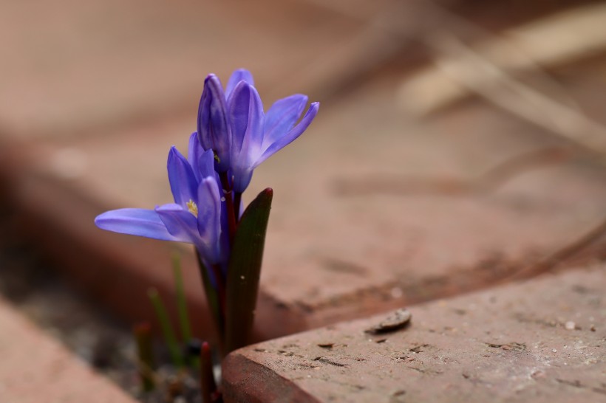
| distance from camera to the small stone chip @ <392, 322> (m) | 0.209 |
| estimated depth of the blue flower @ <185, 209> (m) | 0.190 |
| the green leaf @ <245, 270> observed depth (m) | 0.197 |
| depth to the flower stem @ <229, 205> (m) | 0.196 |
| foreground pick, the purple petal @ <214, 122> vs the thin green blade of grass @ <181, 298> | purple petal |
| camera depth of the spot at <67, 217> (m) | 0.308 |
